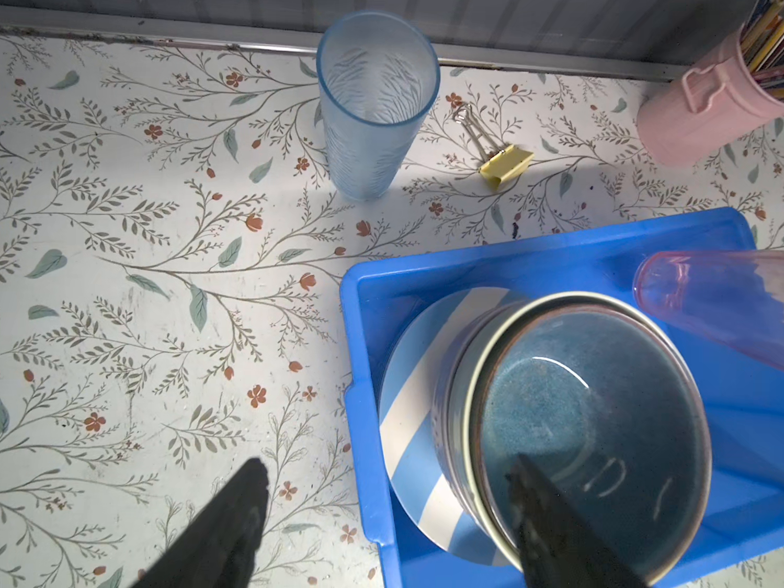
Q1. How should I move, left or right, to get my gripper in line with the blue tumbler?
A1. left

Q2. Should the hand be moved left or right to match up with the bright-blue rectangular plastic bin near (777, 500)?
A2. right

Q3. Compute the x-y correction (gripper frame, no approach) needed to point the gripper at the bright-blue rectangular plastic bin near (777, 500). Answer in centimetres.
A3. 32.7 right, 19.9 down

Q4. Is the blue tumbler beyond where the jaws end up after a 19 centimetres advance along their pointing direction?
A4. Yes

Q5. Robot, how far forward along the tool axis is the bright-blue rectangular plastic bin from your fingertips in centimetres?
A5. 11.7

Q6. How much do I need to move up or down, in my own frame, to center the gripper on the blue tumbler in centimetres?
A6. 10.8 up

